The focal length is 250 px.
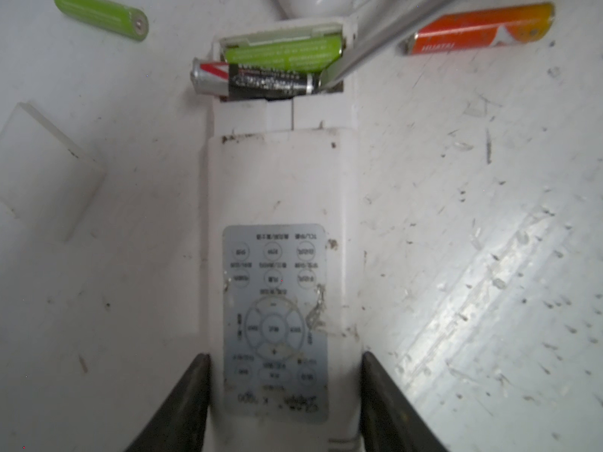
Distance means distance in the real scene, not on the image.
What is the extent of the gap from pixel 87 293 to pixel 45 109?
0.084 metres

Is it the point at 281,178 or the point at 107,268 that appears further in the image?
the point at 107,268

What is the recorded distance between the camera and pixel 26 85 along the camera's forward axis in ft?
0.366

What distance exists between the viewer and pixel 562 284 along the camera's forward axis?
0.091 m

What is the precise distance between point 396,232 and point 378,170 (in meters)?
0.022

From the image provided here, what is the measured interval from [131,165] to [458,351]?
14.6cm

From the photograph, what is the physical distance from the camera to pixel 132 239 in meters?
0.107

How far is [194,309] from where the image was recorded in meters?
0.105

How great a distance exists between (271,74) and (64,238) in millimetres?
116

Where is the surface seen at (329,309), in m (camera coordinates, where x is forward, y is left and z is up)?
(0.084, -0.009, -0.025)

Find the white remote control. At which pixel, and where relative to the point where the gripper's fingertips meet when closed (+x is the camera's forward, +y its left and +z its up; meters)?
[276, 184], offset (-0.010, 0.001, 0.062)

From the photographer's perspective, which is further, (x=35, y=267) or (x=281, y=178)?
(x=35, y=267)

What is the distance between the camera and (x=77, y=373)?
4.37 inches

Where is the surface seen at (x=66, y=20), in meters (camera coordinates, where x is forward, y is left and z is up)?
(0.109, 0.110, 0.090)

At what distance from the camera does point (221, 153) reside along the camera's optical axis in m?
0.087

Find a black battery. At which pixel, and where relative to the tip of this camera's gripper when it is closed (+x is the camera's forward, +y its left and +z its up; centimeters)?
[256,78], offset (-1.1, 0.8, 9.5)

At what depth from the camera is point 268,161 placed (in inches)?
3.35

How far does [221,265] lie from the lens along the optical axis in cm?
8.7

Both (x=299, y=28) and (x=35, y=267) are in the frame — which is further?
(x=35, y=267)

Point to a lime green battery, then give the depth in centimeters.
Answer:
(282, 49), 8.7 centimeters
